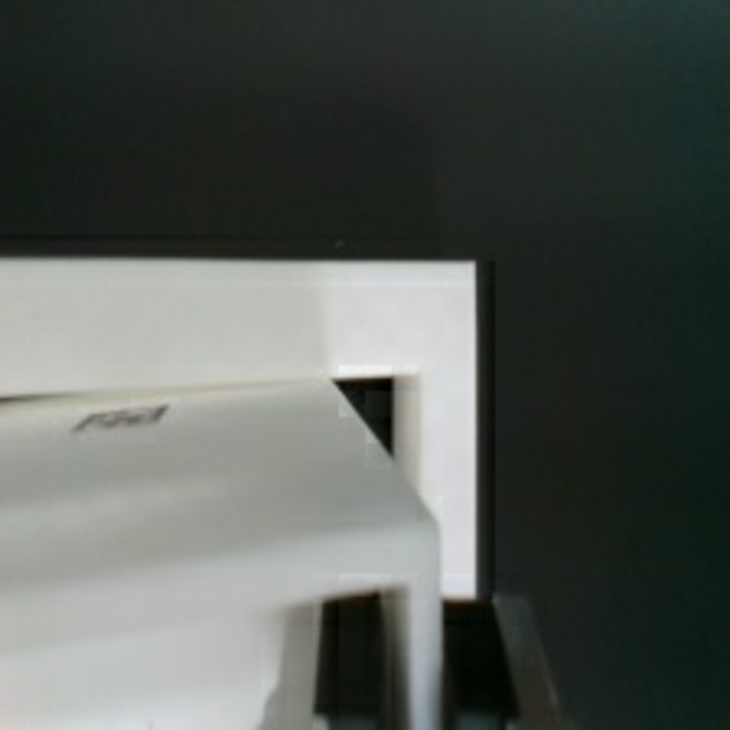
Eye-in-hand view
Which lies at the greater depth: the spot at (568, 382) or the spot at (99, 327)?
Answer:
spot at (568, 382)
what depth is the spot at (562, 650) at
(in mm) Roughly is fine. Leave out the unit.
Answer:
223
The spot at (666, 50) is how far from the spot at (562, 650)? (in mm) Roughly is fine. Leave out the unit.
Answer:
153
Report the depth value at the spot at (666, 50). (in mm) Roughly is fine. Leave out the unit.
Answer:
225
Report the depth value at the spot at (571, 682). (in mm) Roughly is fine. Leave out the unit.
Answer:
225
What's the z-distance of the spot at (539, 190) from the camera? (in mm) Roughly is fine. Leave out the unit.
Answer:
211
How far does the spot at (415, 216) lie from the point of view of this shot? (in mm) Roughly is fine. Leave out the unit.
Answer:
197
